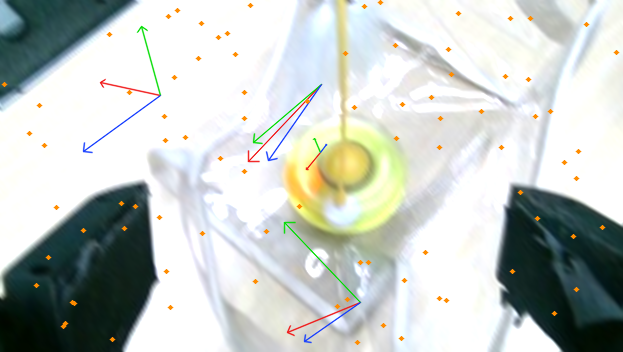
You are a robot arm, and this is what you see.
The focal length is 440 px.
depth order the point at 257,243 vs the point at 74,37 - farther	point at 74,37
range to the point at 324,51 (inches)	16.3
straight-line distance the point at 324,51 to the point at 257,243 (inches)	7.5
